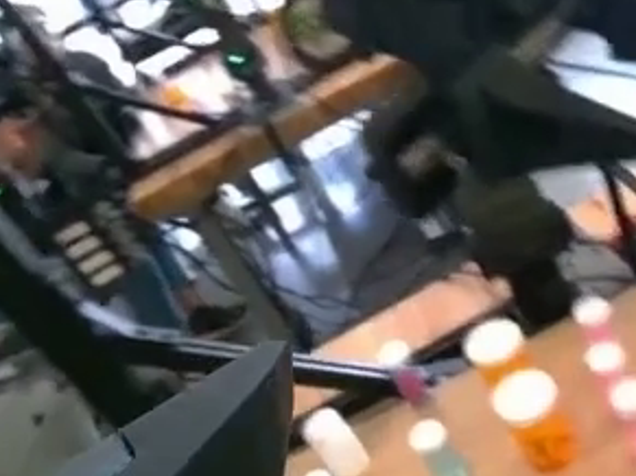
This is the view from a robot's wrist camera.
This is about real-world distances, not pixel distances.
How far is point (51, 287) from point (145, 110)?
About 56.4 in.
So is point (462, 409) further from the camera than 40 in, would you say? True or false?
False.
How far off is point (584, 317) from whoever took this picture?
About 22.6 in.
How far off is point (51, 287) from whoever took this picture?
About 22.2 in.
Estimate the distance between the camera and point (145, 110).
About 75.9 in.
